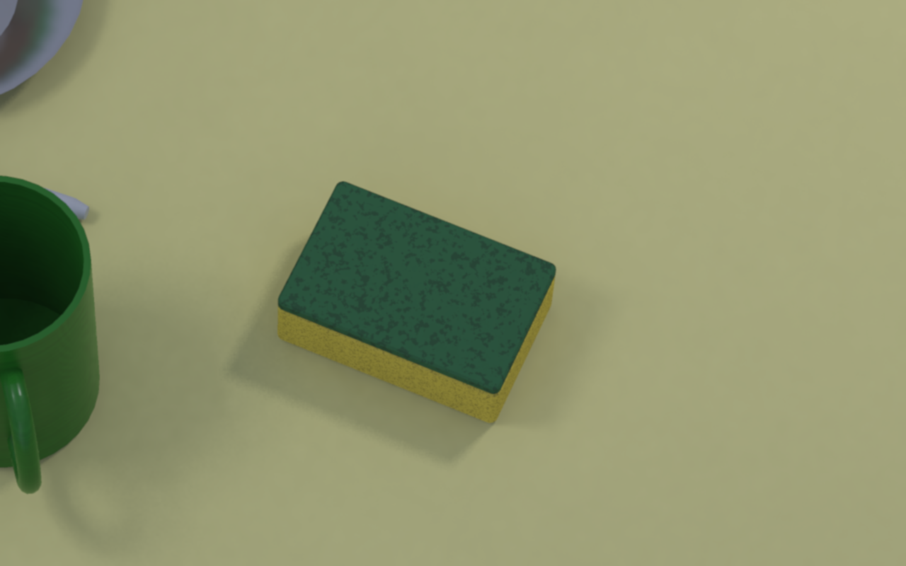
How far is the sponge at pixel (415, 301) from where the picture was taken?
a: 6 ft b: 3 ft
a: 6 ft

At what distance from the camera does the mug at pixel (30, 302) appear?
a: 3 ft b: 25 ft c: 12 ft d: 6 ft
d: 6 ft

What is the distance between the camera and the surface at (15, 318)?
a: 6 ft b: 3 ft
a: 6 ft

What is the depth value of the surface at (405, 81)?
a: 10 ft b: 6 ft c: 2 ft d: 4 ft
b: 6 ft

Camera distance of the surface at (39, 368)?
a: 6 ft b: 8 ft
a: 6 ft

